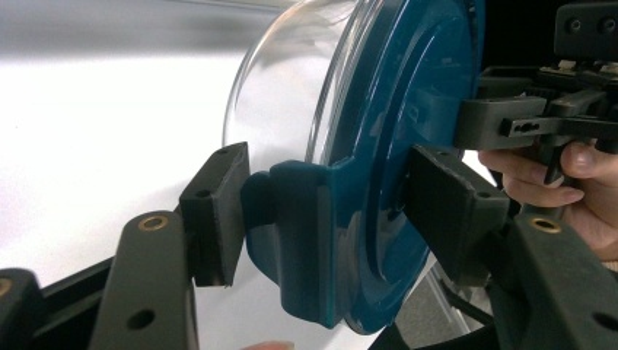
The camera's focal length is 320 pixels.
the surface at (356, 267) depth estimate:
10.0 cm
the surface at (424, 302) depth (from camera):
155.2 cm
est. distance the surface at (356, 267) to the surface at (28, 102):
17.9 cm
